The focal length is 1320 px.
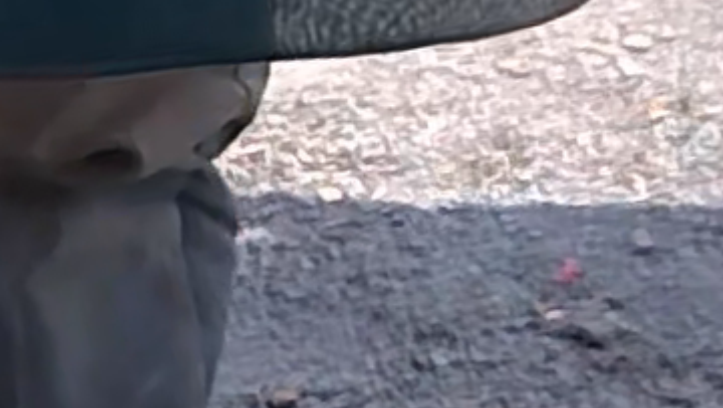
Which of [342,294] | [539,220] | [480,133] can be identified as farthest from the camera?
[480,133]

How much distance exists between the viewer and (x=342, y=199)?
4.112 feet

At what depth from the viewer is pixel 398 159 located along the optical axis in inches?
52.79

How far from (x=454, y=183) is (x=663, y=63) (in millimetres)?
393

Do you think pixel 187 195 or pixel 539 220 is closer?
pixel 187 195

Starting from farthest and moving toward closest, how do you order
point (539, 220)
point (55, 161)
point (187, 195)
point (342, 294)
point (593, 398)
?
point (539, 220) > point (342, 294) > point (593, 398) > point (187, 195) > point (55, 161)

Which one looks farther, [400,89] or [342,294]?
[400,89]

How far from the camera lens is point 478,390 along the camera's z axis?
3.279 ft

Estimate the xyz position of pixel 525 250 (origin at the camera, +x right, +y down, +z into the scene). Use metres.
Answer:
(0.147, 0.042, 1.198)

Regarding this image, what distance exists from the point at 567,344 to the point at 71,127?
692 millimetres

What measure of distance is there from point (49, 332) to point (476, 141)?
93.0 centimetres

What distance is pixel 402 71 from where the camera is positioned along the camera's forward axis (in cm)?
149.4

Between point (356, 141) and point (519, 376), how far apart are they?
415mm

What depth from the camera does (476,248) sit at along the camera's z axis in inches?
47.16

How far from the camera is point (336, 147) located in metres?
1.344

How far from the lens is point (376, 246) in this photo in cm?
118.5

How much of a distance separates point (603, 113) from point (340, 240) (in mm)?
402

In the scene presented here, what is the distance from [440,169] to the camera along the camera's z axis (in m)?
1.330

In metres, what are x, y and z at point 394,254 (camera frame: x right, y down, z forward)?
(0.029, 0.045, 1.178)

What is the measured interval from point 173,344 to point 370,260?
0.639 meters

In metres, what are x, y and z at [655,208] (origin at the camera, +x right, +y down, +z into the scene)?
(0.279, 0.004, 1.273)

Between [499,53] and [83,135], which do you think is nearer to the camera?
[83,135]

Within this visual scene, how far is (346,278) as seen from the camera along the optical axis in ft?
3.719
